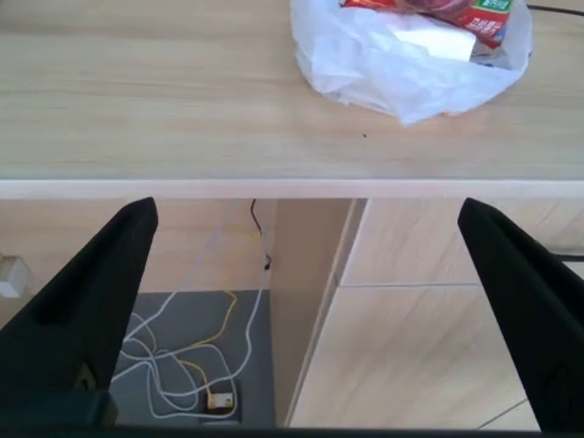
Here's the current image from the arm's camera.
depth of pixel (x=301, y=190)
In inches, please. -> About 11 in
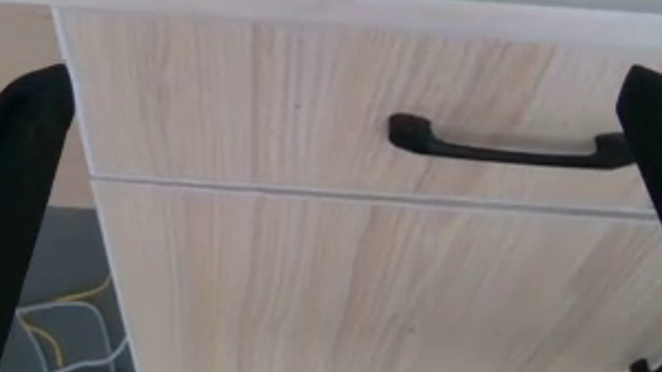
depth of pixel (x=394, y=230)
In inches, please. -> About 17 in
